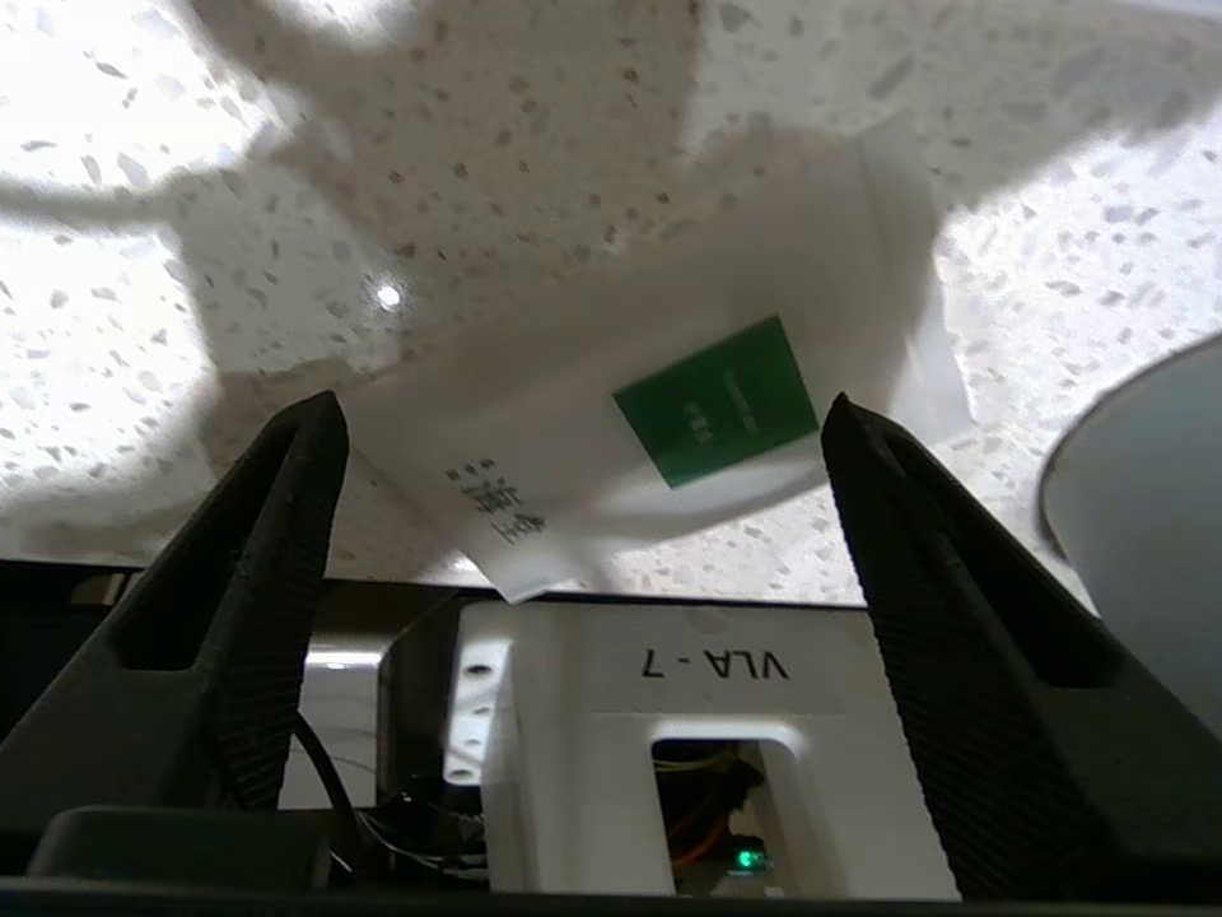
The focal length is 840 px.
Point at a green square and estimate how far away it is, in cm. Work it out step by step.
Pixel: (719, 409)
Endpoints: (640, 439), (798, 372)
Span in pixels = sqrt((798 - 640)**2 + (439 - 372)**2) = 172 px
Physical span ~ 2.8 cm
Distance from the camera = focal length * physical span / span in pixels = 840 * 2.8 / 172 = 13.7 cm
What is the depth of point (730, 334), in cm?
13.3
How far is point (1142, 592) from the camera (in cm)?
14.6
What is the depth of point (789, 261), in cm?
12.8
